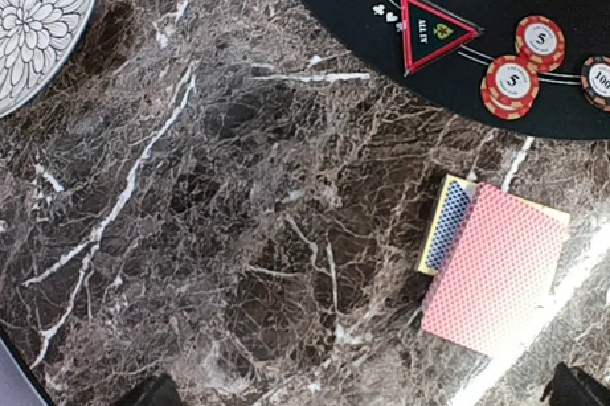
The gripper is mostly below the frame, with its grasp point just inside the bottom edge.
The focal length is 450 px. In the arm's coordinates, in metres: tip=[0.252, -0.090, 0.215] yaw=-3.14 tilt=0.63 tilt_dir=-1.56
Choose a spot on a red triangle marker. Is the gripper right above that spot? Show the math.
Red triangle marker: pixel (434, 33)
Going straight down, the gripper lands at: (364, 308)
Error right in the image ≈ 0.055 m
Error up in the image ≈ 0.192 m
Image right, in the arm's axes = (cos(yaw), sin(yaw)) = (cos(-3.14), sin(-3.14)) = (-1.000, -0.002)
Image up, in the arm's axes = (-sin(yaw), cos(yaw)) = (0.002, -1.000)
Move = error right × image right + error up × image up = 0.055 × (-1.000, -0.002) + 0.192 × (0.002, -1.000) = (-0.055, -0.192) m
New position = tip + move = (0.252, -0.090) + (-0.055, -0.192) = (0.197, -0.282) m
Distance to move = √((-0.055)² + (-0.192)²) = 0.200 m
Lined up (within 0.02 m)? 0.200 ≥ 0.02, so no
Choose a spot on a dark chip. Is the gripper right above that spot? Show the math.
Dark chip: pixel (602, 82)
Going straight down, the gripper lands at: (364, 308)
Error right in the image ≈ 0.183 m
Error up in the image ≈ 0.153 m
Image right, in the arm's axes = (cos(yaw), sin(yaw)) = (cos(-3.14), sin(-3.14)) = (-1.000, -0.002)
Image up, in the arm's axes = (-sin(yaw), cos(yaw)) = (0.002, -1.000)
Move = error right × image right + error up × image up = 0.183 × (-1.000, -0.002) + 0.153 × (0.002, -1.000) = (-0.183, -0.153) m
New position = tip + move = (0.252, -0.090) + (-0.183, -0.153) = (0.069, -0.243) m
Distance to move = √((-0.183)² + (-0.153)²) = 0.239 m
Lined up (within 0.02 m)? 0.239 ≥ 0.02, so no
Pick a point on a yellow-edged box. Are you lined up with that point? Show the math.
Yellow-edged box: pixel (443, 228)
Going straight down, the gripper lands at: (364, 308)
Error right in the image ≈ 0.052 m
Error up in the image ≈ 0.051 m
Image right, in the arm's axes = (cos(yaw), sin(yaw)) = (cos(-3.14), sin(-3.14)) = (-1.000, -0.002)
Image up, in the arm's axes = (-sin(yaw), cos(yaw)) = (0.002, -1.000)
Move = error right × image right + error up × image up = 0.052 × (-1.000, -0.002) + 0.051 × (0.002, -1.000) = (-0.052, -0.051) m
New position = tip + move = (0.252, -0.090) + (-0.052, -0.051) = (0.200, -0.141) m
Distance to move = √((-0.052)² + (-0.051)²) = 0.073 m
Lined up (within 0.02 m)? 0.073 ≥ 0.02, so no
